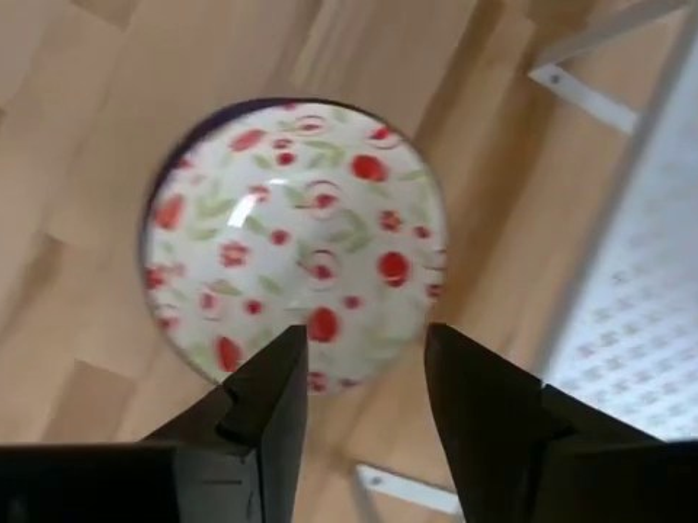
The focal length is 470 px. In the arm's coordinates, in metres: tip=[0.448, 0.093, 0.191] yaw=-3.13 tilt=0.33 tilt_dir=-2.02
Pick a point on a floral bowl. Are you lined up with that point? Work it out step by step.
Floral bowl: pixel (294, 237)
Spot straight below the gripper: (308, 284)
Error right in the image: about -0.007 m
Error up in the image: about 0.023 m
Image right, in the arm's axes = (cos(yaw), sin(yaw)) = (cos(-3.13), sin(-3.13)) = (-1.000, -0.012)
Image up, in the arm's axes = (-sin(yaw), cos(yaw)) = (0.012, -1.000)
Move = error right * image right + error up * image up = -0.007 * (-1.000, -0.012) + 0.023 * (0.012, -1.000) = (0.007, -0.023) m
Goal = tip + move = (0.448, 0.093) + (0.007, -0.023) = (0.455, 0.070) m
Distance to move = sqrt(0.007^2 + (-0.023)^2) = 0.024 m
Lined up (within 0.02 m)? 0.024 >= 0.02, so no
